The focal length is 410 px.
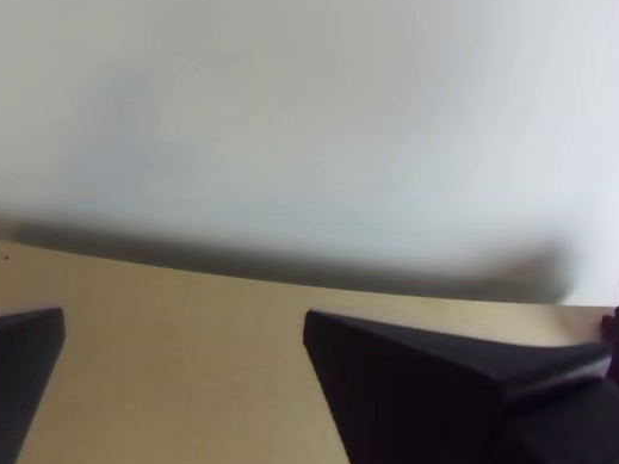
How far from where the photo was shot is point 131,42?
0.40 meters

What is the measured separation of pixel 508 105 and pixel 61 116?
0.61 metres

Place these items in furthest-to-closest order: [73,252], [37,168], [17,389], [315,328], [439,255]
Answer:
[439,255] → [73,252] → [37,168] → [315,328] → [17,389]

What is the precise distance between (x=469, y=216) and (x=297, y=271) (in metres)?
0.30

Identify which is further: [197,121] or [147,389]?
[197,121]

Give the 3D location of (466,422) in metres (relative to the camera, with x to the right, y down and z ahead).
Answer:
(0.028, 0.030, 0.059)

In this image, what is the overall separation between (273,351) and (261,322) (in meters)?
0.04

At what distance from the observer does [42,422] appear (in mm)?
299

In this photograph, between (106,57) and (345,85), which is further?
(345,85)

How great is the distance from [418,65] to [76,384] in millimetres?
524

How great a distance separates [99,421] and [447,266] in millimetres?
606

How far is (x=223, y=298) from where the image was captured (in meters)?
0.48

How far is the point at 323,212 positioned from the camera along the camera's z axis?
0.60 meters

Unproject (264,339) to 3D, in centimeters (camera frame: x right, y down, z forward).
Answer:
(-4.8, 12.2, 45.6)

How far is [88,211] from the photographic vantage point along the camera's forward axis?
0.55m

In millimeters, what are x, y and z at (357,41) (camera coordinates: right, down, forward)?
(66, -214, 438)

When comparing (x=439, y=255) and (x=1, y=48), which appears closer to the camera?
(x=1, y=48)

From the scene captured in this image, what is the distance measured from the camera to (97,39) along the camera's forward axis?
38.3cm

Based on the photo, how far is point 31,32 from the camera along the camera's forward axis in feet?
1.17

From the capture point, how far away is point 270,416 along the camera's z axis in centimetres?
39.1

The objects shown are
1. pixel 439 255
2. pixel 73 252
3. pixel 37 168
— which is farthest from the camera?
pixel 439 255

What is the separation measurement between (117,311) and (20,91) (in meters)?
0.31

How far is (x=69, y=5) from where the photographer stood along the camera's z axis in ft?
1.14
